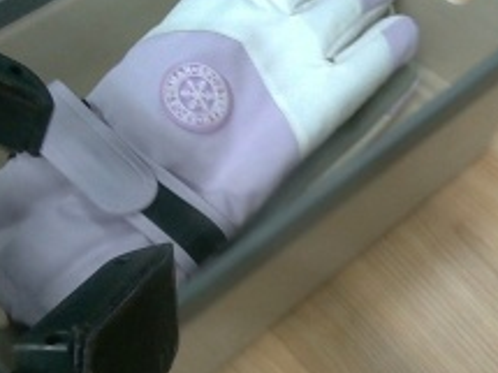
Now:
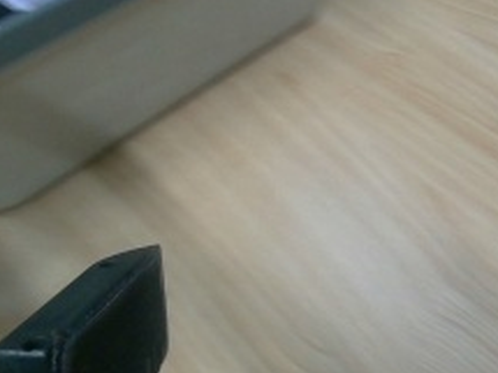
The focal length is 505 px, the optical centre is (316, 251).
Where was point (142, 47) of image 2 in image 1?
[327, 236]
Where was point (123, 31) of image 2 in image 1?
[314, 229]
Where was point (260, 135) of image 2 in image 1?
[444, 316]
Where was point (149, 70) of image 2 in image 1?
[326, 251]
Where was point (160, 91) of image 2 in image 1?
[330, 263]
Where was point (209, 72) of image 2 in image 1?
[379, 230]
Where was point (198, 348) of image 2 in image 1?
out of view
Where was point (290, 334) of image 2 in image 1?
out of view
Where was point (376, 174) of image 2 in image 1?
out of view
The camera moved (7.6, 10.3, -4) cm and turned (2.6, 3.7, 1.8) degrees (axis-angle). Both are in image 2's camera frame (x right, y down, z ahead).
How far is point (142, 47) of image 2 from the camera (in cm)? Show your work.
In image 1: (327, 236)
Lens distortion: small
Corrected for the turn = (327, 236) rotated by (-2.6, -3.7, -1.8) degrees = (294, 259)
Parallax in y = 259 - 47 = 212 px
Pixels from centre = 259 - 251 = 8 px
Depth = (focal length * move down - pixels from centre * move ahead) / parallax = (505 * 10.3 - 8 * (-4)) / 212 = (5201.5 - (-32)) / 212 = 5233.5 / 212 = 24.7 cm
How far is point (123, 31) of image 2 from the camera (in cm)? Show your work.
In image 1: (314, 229)
Lens distortion: small
Corrected for the turn = (314, 229) rotated by (-2.6, -3.7, -1.8) degrees = (281, 252)
Parallax in y = 252 - 31 = 221 px
Pixels from centre = 252 - 251 = 1 px
Depth = (focal length * move down - pixels from centre * move ahead) / parallax = (505 * 10.3 - 1 * (-4)) / 221 = (5201.5 - (-4)) / 221 = 5205.5 / 221 = 23.6 cm
